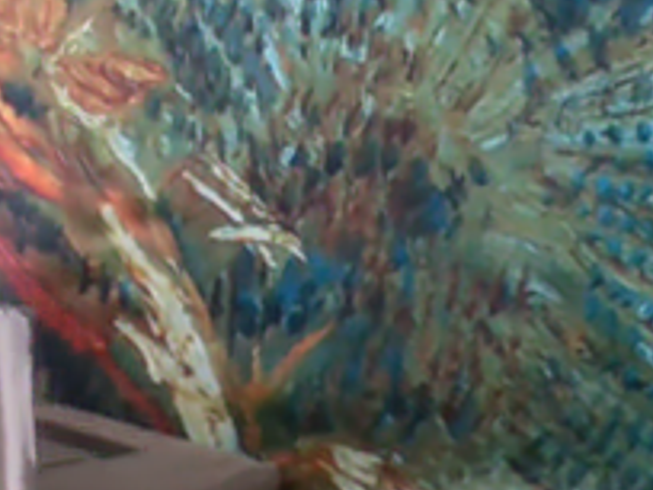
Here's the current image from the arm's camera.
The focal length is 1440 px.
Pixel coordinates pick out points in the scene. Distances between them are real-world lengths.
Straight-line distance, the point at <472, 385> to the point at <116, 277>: 120 millimeters.
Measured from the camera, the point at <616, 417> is 406 millimeters away.
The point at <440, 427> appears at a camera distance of 424 millimeters.
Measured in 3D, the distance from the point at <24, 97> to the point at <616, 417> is 216 millimeters.
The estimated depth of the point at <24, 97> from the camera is 476 millimeters.
